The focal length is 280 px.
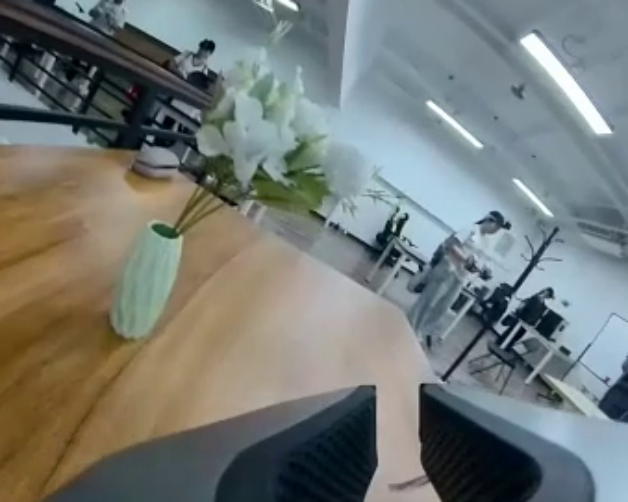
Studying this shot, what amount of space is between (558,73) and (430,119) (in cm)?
324.3

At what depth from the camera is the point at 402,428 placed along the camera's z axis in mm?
365

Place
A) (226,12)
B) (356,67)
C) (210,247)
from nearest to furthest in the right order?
(210,247), (356,67), (226,12)

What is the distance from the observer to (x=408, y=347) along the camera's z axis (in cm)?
66.2

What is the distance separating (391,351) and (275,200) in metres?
0.507

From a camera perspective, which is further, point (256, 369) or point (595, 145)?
point (595, 145)

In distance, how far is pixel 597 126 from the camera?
1.575 m

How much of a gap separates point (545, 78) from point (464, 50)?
1114 millimetres

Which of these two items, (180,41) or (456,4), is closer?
(456,4)

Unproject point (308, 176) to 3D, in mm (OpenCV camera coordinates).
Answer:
(-5, -55, 210)

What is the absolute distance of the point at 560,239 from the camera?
4358 mm

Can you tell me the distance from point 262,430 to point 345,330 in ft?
1.716

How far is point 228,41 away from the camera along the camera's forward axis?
428.4cm

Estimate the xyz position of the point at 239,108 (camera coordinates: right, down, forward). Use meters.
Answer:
(-0.049, -0.087, 0.169)

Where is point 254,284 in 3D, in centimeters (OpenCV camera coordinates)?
(-11.3, 6.2, 54.5)

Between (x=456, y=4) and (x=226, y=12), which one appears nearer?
(x=456, y=4)

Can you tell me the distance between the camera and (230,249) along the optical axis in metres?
0.625

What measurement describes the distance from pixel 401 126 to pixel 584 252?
14.640ft

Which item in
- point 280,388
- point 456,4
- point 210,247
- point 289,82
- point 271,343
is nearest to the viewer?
point 289,82

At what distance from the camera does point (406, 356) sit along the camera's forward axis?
61.1 cm

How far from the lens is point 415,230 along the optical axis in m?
5.093

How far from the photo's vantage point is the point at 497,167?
4476mm

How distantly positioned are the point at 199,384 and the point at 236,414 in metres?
0.049
